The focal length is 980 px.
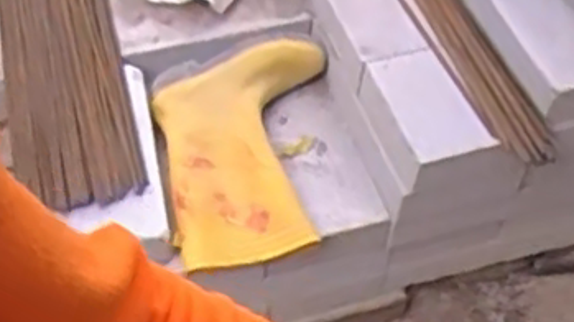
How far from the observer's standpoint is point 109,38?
152.8 cm

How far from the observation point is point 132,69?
149.7cm

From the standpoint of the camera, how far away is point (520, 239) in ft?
5.36

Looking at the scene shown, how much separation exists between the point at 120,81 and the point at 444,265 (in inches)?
24.12

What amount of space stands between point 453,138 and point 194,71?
1.367 ft

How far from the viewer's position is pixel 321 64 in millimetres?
1530

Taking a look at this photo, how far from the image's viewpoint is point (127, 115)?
4.921ft

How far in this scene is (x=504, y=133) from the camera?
1369 mm

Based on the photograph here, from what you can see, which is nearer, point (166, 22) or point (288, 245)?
point (288, 245)

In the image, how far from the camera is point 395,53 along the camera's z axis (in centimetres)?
148.7

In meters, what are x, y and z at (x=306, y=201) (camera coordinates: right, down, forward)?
(0.029, 0.061, 1.475)

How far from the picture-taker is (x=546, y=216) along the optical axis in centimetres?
159.1

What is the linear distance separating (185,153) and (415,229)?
368 millimetres

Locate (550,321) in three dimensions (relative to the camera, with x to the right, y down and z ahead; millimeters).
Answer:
(452, 276, 1712)

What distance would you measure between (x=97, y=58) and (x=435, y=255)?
2.058 feet

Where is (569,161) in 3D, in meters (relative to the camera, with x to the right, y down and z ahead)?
(0.418, 0.001, 1.474)

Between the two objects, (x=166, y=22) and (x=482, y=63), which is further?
(x=166, y=22)

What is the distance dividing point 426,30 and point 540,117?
248 mm

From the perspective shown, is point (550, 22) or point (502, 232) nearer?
point (550, 22)

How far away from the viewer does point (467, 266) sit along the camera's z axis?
1.67m

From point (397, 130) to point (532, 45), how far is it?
0.748 ft
